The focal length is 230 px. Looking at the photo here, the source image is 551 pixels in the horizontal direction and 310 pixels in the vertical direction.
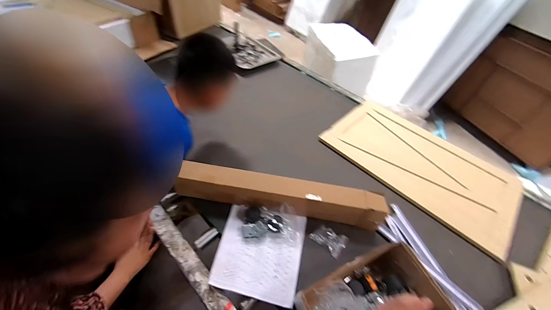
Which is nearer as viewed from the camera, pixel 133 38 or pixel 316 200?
pixel 316 200

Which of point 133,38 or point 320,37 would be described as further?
point 320,37

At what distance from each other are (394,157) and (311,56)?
1.64 metres

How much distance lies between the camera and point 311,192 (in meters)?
0.67

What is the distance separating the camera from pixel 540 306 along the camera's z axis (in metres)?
0.56

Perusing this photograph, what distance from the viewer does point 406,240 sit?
67.5cm

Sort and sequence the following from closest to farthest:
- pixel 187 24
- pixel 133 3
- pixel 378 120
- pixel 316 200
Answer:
pixel 316 200 < pixel 378 120 < pixel 187 24 < pixel 133 3

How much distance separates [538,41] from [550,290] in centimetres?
179.9

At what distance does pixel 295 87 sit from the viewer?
1346mm

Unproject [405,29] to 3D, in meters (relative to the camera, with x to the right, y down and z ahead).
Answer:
(1.111, -1.075, 2.011)

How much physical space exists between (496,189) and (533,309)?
378 mm

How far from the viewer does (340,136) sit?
93.1 cm

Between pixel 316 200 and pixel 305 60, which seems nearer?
pixel 316 200

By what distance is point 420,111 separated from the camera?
217.3 centimetres

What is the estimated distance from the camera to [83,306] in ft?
3.57

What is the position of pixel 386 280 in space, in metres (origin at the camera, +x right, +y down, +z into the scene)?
(0.277, 0.313, 0.586)

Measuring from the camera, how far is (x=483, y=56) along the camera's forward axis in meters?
1.88

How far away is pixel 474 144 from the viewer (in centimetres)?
212.2

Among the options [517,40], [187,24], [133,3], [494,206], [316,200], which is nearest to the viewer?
[316,200]

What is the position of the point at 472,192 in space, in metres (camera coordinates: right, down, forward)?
(0.653, 0.123, 0.778)

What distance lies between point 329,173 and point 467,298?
3.149 ft

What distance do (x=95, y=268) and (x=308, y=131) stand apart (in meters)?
1.33

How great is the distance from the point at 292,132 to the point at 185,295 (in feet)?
3.35
